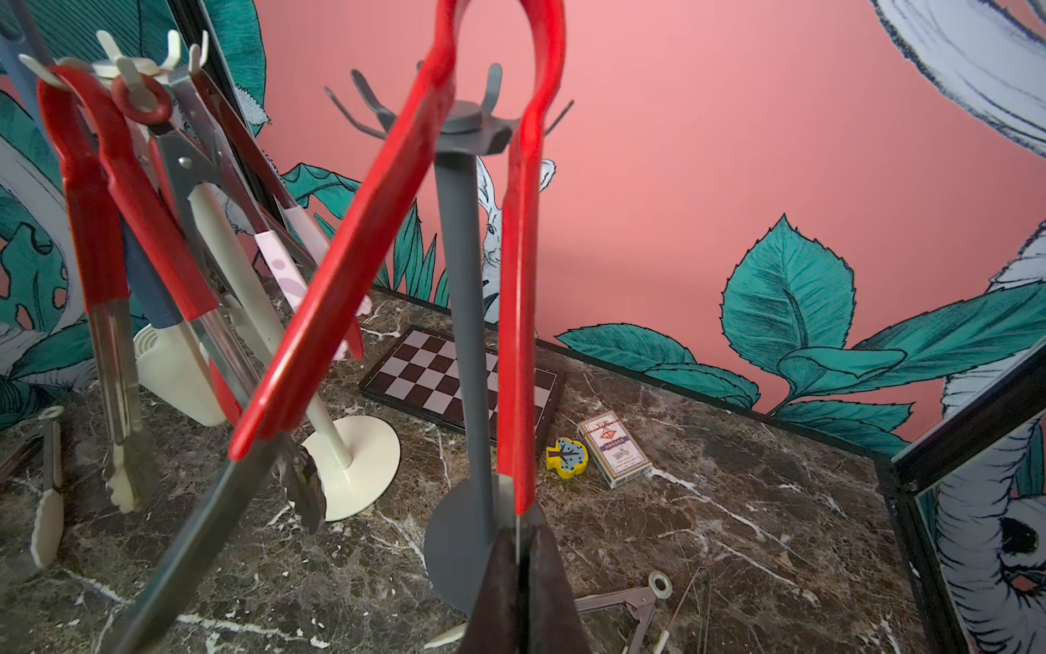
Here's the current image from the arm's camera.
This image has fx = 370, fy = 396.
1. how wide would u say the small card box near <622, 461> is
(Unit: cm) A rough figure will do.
6 centimetres or so.
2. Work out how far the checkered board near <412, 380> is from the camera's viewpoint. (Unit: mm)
Around 550 millimetres.
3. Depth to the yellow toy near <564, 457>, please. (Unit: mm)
The depth is 486 millimetres.
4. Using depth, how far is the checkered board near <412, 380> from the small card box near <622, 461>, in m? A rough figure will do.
approx 0.32 metres
